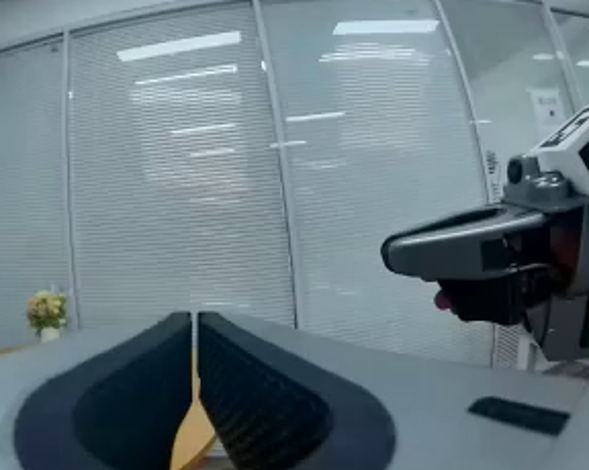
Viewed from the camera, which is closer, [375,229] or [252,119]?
[252,119]

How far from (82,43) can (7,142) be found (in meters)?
0.731

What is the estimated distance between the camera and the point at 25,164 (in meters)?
1.190

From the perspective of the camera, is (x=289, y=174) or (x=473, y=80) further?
(x=473, y=80)

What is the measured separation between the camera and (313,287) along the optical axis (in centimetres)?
155.1

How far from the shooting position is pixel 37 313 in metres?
0.715

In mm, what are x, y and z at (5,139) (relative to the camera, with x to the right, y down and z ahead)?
(-1567, -465, 1143)

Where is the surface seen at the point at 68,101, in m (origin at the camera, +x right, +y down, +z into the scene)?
(-1.163, -0.681, 1.211)

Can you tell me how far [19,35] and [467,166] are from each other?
2.743 metres

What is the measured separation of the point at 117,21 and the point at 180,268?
1.401 meters

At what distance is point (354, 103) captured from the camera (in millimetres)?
1535

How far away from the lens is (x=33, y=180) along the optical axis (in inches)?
47.62

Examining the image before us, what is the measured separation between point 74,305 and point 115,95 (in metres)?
1.133

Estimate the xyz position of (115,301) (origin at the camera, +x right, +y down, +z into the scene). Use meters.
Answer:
(-0.848, 0.366, 1.363)

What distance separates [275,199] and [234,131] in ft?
1.261

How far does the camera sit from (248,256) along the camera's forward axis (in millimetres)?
1478

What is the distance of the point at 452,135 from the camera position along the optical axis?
1.667m

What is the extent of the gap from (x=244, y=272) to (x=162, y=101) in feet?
3.111

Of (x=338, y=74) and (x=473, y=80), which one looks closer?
(x=338, y=74)

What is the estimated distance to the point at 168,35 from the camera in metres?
1.303

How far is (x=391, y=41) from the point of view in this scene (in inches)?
61.66
